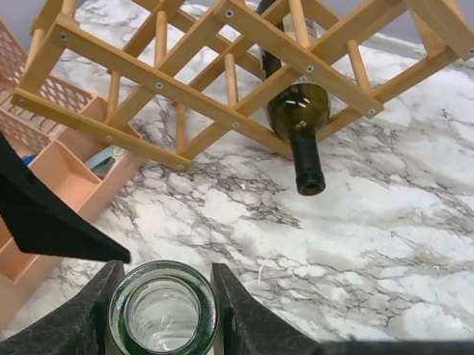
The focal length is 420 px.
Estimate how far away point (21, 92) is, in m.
0.442
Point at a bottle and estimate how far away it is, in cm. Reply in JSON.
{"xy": [298, 105], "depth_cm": 46.7}
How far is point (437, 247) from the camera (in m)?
0.466
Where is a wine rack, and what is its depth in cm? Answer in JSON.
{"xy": [452, 42], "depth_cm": 38.6}
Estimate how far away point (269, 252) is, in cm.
49.3
